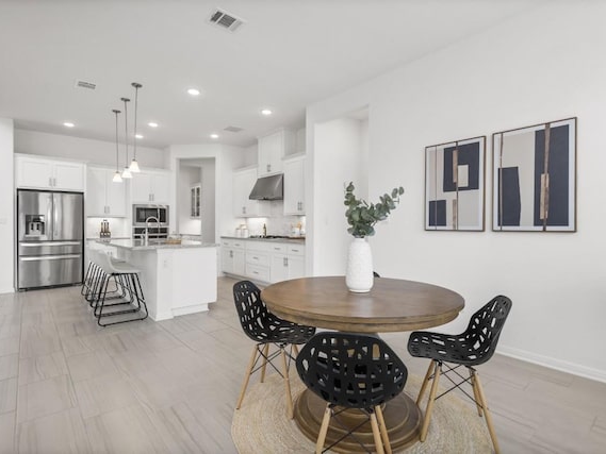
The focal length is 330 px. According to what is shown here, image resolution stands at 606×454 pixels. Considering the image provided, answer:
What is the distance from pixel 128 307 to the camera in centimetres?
453

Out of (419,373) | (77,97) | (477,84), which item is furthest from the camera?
(77,97)

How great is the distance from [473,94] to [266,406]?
319 centimetres

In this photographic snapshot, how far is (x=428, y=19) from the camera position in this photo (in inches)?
114

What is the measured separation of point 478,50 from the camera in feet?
10.2

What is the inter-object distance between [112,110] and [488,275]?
219 inches

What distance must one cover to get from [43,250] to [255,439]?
18.9ft

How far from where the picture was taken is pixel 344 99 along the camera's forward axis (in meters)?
4.42

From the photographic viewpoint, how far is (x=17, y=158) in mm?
5548

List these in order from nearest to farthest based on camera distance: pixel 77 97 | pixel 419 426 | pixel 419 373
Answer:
1. pixel 419 426
2. pixel 419 373
3. pixel 77 97

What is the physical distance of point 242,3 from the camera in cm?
268

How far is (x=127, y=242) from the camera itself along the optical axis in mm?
4802

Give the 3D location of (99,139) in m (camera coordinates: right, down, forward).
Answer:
(-4.26, -1.83, 6.91)

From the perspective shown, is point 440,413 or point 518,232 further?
point 518,232

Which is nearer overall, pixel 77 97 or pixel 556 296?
pixel 556 296

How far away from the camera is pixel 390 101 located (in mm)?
3857

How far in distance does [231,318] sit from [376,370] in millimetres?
2994

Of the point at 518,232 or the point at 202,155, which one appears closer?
the point at 518,232

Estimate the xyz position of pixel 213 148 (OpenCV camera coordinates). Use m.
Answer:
(-1.98, -1.74, 7.32)

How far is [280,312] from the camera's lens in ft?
5.44

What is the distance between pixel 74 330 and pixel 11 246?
3114 millimetres

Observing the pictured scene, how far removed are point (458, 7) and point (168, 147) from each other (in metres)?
6.38

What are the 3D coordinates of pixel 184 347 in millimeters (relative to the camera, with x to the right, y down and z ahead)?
(-1116, 1135, 3117)
